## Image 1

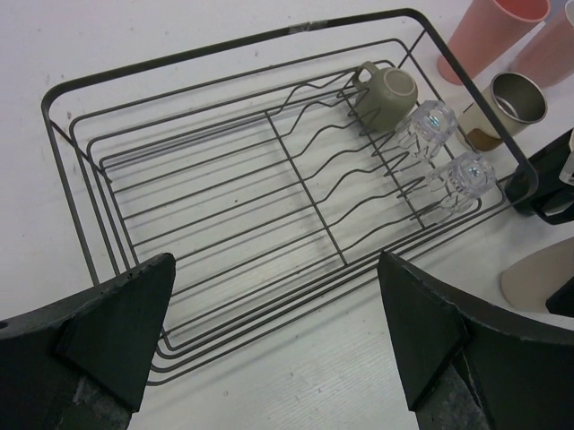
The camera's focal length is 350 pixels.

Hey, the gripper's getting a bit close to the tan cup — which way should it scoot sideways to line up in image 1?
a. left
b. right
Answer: b. right
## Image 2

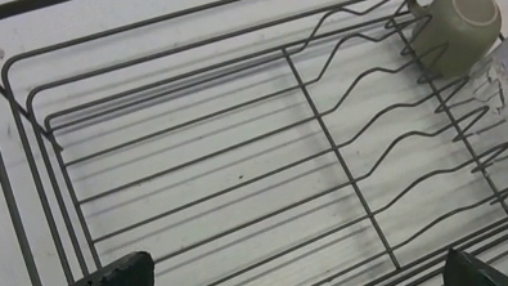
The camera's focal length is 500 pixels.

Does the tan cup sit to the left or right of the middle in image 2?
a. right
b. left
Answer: a. right
